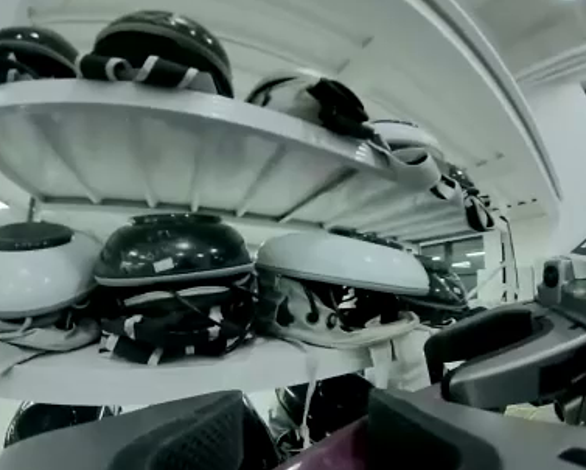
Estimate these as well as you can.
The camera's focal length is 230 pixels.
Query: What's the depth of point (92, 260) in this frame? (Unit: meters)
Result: about 0.342 m
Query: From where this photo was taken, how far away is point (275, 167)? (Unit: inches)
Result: about 22.7 in
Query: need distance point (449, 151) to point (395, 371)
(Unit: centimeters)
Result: about 242.9 cm
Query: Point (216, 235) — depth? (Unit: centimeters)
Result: about 39.3 cm
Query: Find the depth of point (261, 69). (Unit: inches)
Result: about 53.5 in
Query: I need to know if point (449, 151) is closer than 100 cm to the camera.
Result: no
